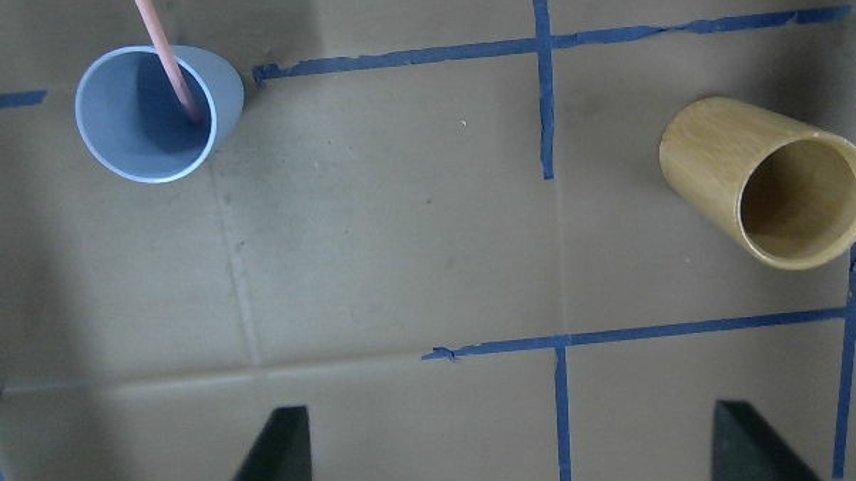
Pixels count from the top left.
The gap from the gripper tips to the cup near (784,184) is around 36.1 centimetres.
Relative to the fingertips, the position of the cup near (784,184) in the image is higher.
